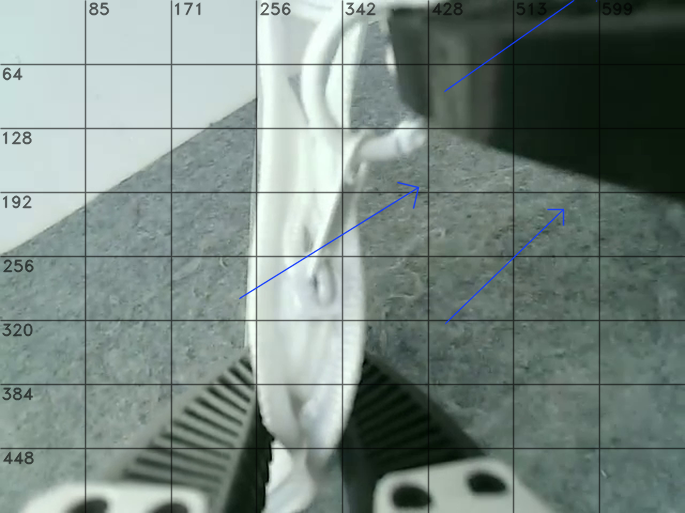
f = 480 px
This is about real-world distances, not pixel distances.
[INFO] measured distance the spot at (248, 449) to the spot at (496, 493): 0.043 meters
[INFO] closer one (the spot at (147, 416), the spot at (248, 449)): the spot at (248, 449)
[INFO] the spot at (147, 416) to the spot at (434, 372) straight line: 0.182 meters
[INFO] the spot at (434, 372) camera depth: 0.272 meters
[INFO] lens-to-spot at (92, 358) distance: 0.343 meters
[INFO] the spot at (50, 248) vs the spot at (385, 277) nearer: the spot at (385, 277)
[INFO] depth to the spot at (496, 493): 0.074 meters
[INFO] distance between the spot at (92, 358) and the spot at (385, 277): 0.214 meters
